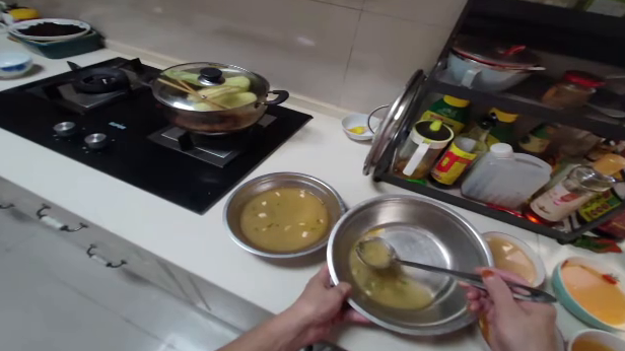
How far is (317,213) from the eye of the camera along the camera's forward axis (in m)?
0.645

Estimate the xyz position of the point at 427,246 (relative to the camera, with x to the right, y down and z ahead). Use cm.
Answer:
(20.9, 16.0, 60.4)

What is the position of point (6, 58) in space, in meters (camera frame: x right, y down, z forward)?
(-0.937, -0.472, 0.931)

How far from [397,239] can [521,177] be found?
29.1 cm

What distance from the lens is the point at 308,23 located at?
3.153ft

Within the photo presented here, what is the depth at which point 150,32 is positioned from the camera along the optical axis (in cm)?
110.9

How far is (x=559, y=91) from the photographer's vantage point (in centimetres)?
45.7

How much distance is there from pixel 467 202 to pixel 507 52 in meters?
0.435

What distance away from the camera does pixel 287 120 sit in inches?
33.62

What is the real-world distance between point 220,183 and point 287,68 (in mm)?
602

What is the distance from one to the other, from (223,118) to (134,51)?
0.665 m

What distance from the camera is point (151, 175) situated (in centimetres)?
69.4

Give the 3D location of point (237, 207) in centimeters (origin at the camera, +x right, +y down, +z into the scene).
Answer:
(-13.9, 7.2, 63.1)

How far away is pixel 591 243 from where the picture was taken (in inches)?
25.67

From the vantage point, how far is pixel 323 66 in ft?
3.276

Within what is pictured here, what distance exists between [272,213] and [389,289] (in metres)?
0.257

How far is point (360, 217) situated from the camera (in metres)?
0.574

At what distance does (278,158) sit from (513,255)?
0.535 meters
